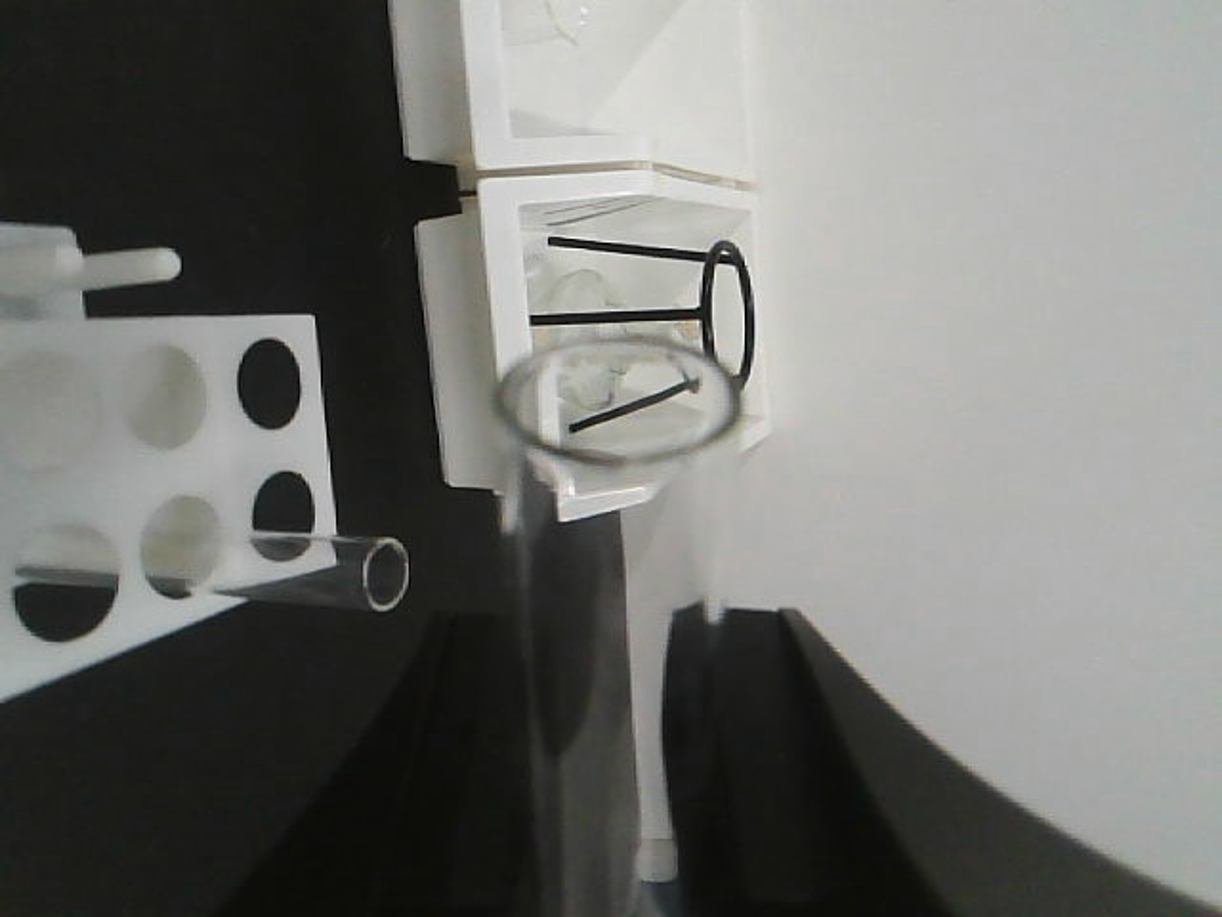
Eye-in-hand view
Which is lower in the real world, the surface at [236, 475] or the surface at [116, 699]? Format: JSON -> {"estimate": "surface at [116, 699]"}
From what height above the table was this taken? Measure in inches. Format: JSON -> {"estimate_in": 9.5}
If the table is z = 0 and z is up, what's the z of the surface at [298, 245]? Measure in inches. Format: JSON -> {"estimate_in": 0.0}
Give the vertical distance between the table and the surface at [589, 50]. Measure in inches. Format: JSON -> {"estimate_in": 1.5}
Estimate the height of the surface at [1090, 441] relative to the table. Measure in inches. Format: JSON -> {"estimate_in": 12.2}
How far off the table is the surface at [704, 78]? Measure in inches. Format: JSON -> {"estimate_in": 3.8}
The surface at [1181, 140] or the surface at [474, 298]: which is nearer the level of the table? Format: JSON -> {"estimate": "surface at [474, 298]"}
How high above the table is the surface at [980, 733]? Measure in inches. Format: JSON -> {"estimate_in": 9.7}
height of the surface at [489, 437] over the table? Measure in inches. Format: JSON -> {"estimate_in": 1.1}
